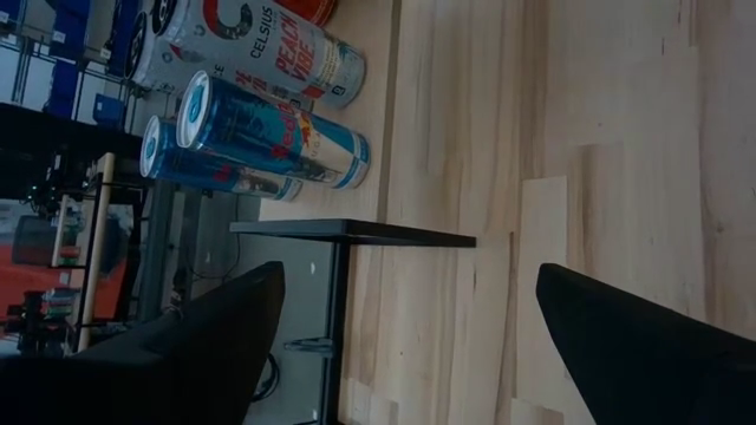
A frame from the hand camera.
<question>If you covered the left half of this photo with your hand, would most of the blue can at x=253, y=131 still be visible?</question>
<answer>no</answer>
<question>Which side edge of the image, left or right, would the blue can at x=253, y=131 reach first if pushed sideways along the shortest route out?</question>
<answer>left</answer>
